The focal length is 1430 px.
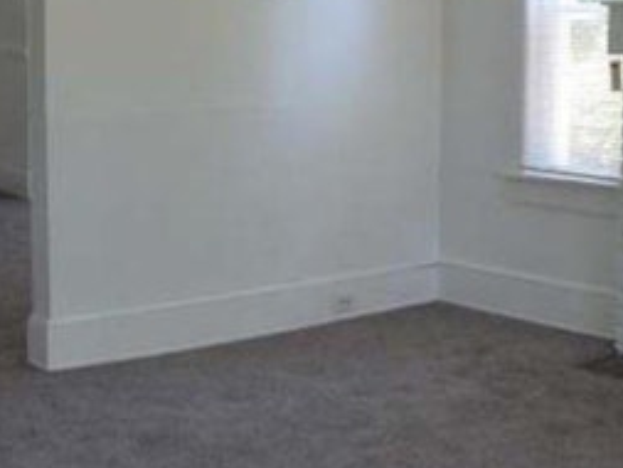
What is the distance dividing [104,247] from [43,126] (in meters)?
0.50

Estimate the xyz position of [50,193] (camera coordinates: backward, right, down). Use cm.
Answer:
(-507, -92, -14)

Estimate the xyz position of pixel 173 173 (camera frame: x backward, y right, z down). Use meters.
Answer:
(-5.36, -0.51, -0.23)

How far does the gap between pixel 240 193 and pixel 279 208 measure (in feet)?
0.68

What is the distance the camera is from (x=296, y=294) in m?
5.79

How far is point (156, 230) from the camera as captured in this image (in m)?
5.35

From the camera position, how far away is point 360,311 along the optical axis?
19.7 feet

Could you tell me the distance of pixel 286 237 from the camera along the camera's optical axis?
227 inches

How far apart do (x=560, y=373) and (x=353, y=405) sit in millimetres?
832

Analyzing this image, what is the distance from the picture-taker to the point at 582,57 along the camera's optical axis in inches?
220

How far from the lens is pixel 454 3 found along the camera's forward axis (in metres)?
6.00

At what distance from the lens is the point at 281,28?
560cm

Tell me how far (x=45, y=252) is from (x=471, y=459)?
5.77 ft

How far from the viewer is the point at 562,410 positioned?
4698 mm

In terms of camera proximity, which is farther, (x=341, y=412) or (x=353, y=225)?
(x=353, y=225)

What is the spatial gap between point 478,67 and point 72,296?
1.97 metres

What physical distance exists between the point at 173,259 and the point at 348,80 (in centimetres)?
108

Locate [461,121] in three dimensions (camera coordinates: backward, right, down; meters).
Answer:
(-6.07, 0.64, -0.48)

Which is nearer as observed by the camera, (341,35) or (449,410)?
(449,410)

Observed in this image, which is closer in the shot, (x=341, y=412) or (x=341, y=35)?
(x=341, y=412)

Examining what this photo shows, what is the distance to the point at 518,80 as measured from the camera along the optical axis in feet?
19.0
